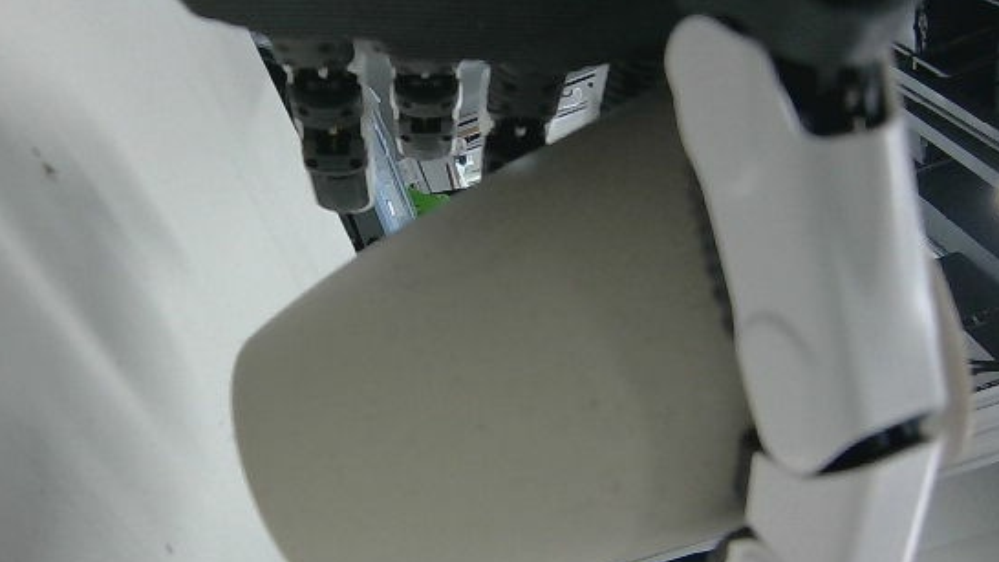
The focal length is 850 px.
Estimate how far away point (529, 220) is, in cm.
11.4
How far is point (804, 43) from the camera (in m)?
0.070
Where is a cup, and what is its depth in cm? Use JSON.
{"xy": [511, 427], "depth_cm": 11.0}
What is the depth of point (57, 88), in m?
0.259
